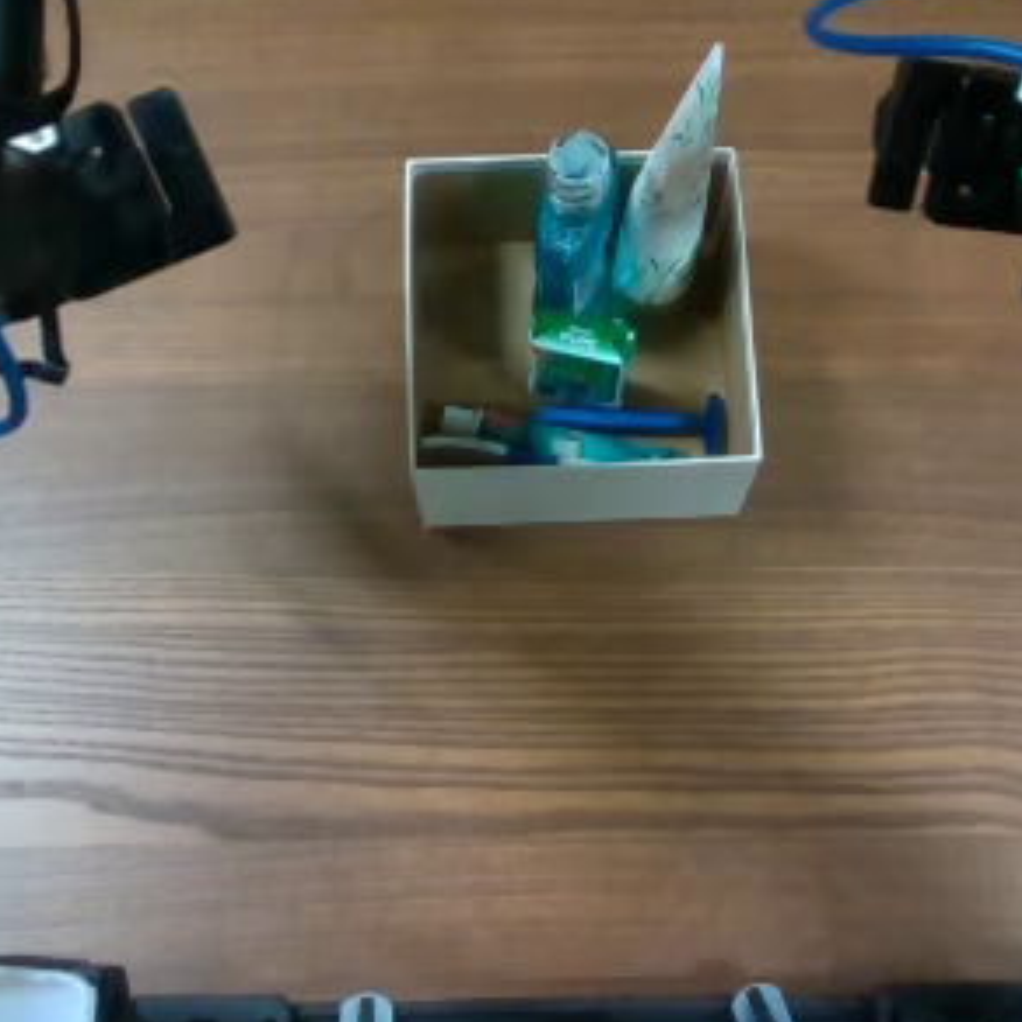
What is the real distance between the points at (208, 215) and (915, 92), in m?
0.308
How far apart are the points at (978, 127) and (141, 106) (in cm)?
35.1
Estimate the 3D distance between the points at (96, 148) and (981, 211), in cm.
37.4
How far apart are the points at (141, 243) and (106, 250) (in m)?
0.014
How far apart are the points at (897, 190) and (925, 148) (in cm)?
2.3
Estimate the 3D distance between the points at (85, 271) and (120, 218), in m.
0.025
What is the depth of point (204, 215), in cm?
64.7
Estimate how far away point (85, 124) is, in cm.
62.2
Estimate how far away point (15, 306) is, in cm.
63.1
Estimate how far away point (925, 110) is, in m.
0.699
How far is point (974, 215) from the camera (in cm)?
69.7
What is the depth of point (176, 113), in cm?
64.8
